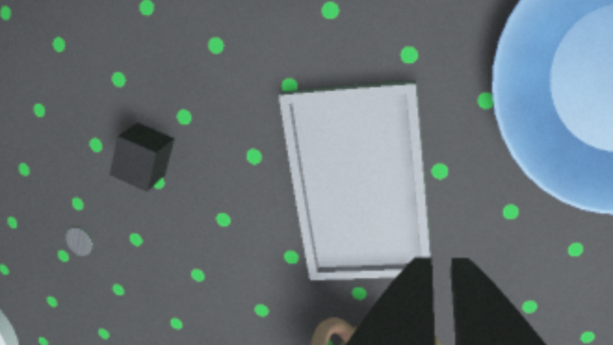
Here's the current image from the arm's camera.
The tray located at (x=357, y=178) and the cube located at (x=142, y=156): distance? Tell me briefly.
13.6 centimeters
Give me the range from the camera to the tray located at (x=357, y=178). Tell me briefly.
37.5 centimeters, roughly.
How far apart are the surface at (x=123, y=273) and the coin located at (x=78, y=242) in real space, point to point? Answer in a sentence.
That's roughly 4.2 centimeters.
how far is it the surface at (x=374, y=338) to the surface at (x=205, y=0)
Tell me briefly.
Close to 28.1 centimeters.
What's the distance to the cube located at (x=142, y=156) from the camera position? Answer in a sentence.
I'd estimate 37.2 centimeters.
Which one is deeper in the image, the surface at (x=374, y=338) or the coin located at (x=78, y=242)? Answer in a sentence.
The coin located at (x=78, y=242), it's more distant.
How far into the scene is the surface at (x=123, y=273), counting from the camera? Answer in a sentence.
I'd say 44.7 centimeters.
